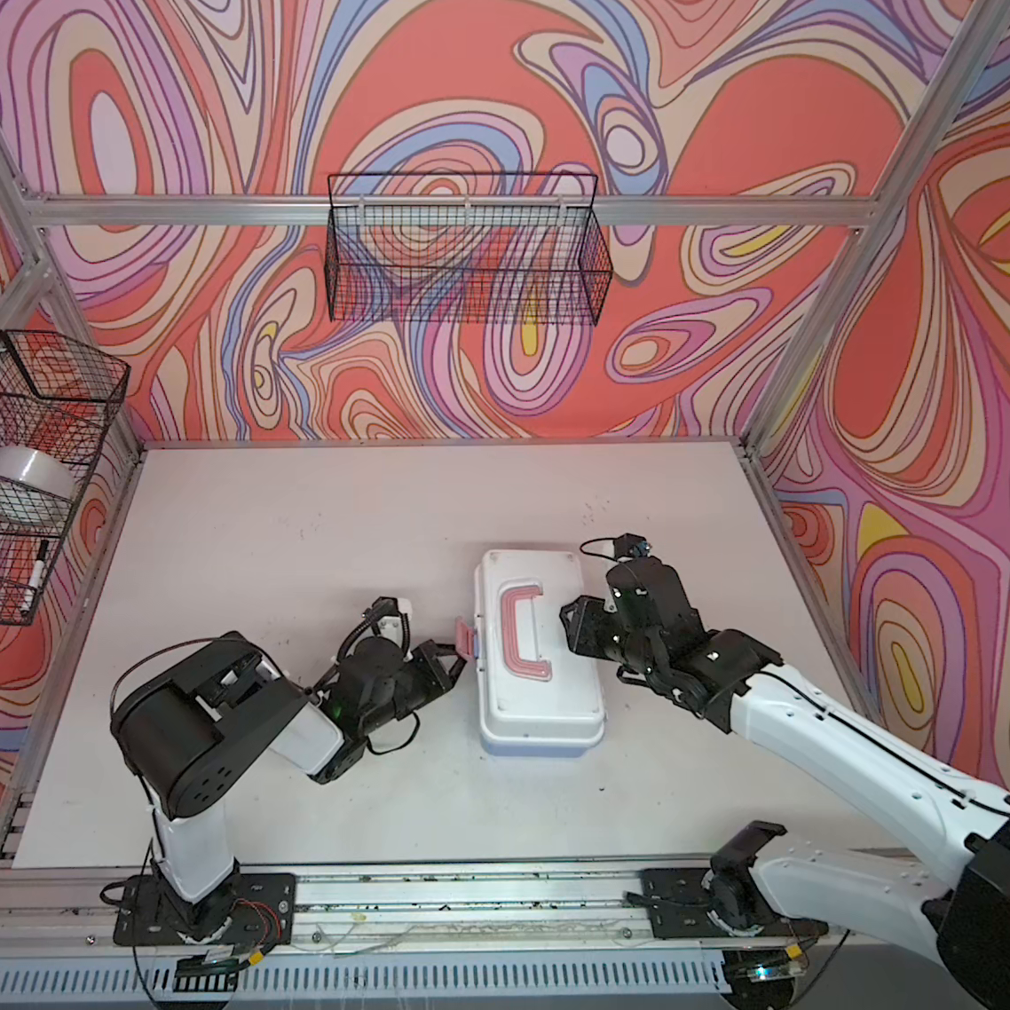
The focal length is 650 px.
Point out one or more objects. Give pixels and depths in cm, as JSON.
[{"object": "white blue plastic tool box", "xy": [539, 696], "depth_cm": 79.0}, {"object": "aluminium mounting rail", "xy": [560, 910], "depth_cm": 75.8}, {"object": "grey duct tape roll", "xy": [42, 470], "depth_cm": 75.1}]
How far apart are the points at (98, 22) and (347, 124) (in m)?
0.31
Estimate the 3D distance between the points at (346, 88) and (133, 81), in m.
0.27
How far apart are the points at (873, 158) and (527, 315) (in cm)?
50.5
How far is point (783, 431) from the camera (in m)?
1.20
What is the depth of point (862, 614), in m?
0.99
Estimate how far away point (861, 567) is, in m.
0.98
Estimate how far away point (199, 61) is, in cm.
80.7
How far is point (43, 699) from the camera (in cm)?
95.9
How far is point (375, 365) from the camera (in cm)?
115.5
